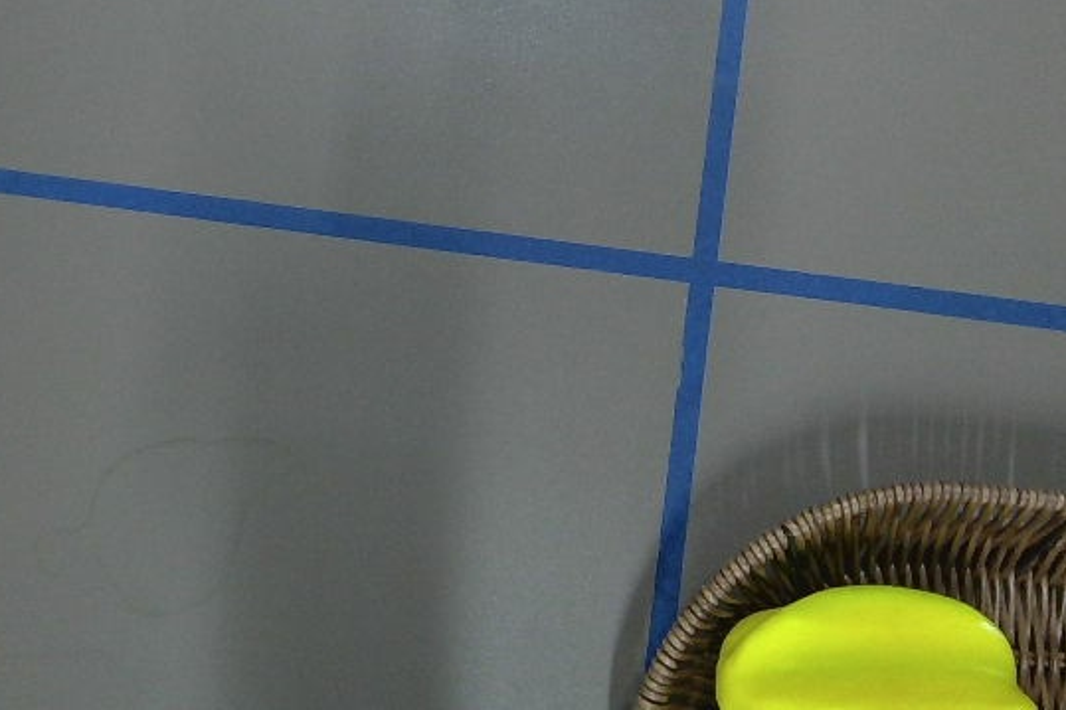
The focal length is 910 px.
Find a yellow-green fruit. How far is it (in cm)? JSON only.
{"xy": [861, 657], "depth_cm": 29.5}
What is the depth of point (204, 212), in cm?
37.5
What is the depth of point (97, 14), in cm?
38.3
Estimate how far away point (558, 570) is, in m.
0.360
